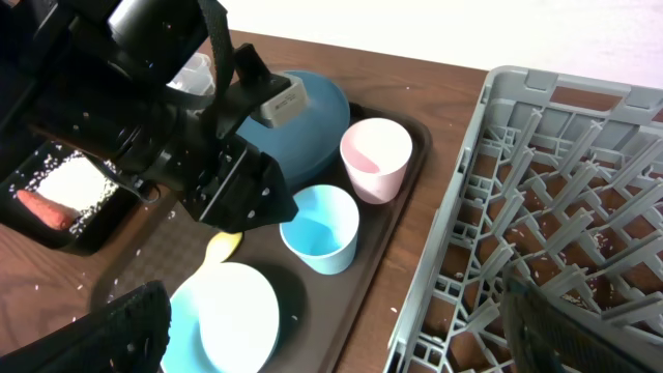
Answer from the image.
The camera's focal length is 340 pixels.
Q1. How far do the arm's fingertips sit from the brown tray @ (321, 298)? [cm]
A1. Around 28.0 cm.

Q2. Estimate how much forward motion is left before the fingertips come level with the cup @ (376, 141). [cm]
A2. Around 29.9 cm.

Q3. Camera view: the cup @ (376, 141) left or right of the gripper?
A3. Right.

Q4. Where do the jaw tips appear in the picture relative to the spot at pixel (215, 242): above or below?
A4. Below.

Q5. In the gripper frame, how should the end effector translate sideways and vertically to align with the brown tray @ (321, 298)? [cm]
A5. Left 0.8 cm, down 19.0 cm.

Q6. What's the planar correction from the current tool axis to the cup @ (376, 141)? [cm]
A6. Right 5.3 cm, down 4.3 cm.

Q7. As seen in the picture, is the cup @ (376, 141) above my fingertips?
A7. Yes.

